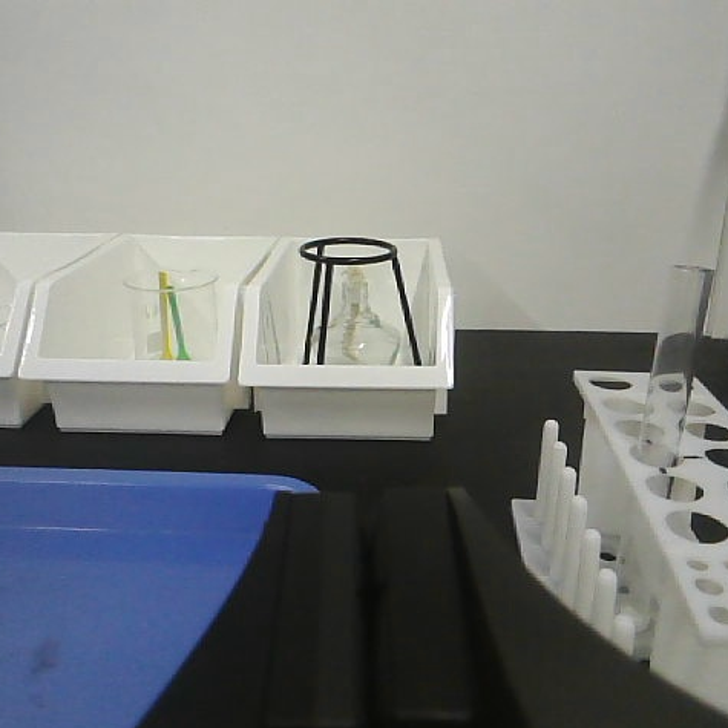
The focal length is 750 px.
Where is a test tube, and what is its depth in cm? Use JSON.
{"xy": [690, 287], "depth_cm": 32.7}
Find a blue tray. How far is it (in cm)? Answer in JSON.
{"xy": [46, 596], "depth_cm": 40.4}
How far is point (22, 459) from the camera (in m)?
0.55
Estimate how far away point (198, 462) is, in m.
0.54
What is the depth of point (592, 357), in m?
0.74
